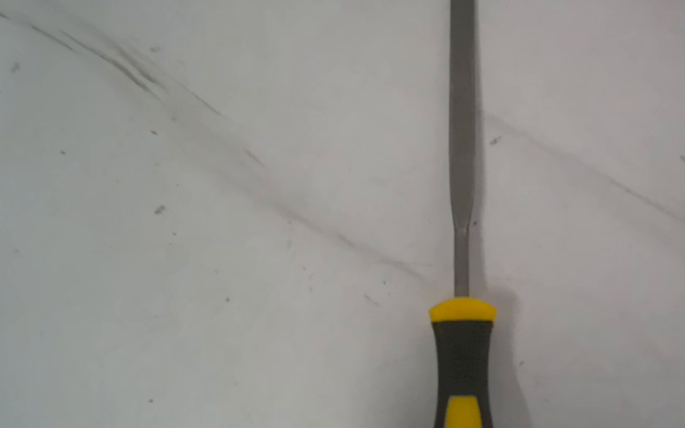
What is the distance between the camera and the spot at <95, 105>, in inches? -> 7.5
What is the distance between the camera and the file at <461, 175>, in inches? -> 5.9
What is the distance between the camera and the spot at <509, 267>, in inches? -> 5.5
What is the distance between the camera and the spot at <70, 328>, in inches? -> 6.6
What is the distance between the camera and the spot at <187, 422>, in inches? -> 5.9
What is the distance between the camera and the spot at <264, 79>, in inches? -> 7.0
